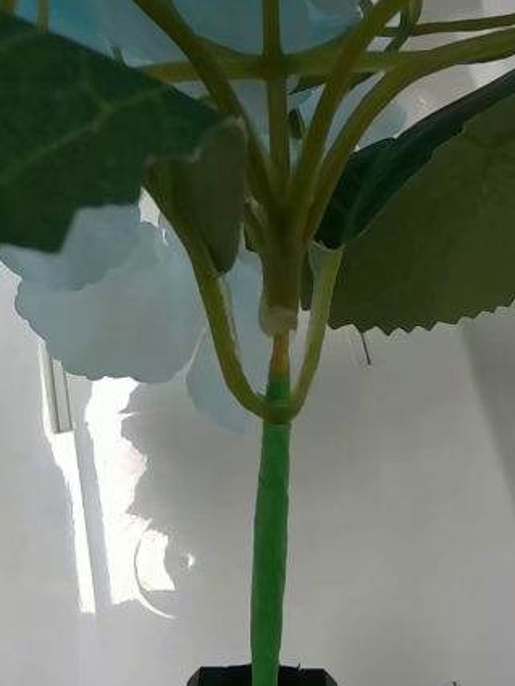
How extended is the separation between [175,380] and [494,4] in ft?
0.709

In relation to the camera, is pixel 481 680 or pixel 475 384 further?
pixel 475 384

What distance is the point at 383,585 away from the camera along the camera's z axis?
0.198 meters

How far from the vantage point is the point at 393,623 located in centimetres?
19.4

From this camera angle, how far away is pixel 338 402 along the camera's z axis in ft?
0.714

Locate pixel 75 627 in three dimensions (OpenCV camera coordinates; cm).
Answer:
(-5.9, 9.2, 20.1)

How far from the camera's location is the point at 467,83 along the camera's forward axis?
261 mm

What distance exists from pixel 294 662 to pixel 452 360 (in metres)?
0.113

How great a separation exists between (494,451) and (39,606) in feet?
0.520

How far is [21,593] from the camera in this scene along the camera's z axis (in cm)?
20.5

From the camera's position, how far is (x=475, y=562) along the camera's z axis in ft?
0.649

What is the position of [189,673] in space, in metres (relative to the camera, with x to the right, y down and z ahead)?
(-0.021, 0.104, 0.194)

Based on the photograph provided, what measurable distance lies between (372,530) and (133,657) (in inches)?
3.40

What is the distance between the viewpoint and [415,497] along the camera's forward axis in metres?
0.206

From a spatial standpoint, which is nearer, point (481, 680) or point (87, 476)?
point (481, 680)

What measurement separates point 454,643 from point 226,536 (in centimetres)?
7.9

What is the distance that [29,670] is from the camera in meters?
0.197

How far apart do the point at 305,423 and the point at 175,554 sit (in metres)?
0.061

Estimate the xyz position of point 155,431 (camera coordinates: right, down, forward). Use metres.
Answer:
(-0.035, 0.031, 0.220)

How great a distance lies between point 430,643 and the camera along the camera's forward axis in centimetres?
19.1
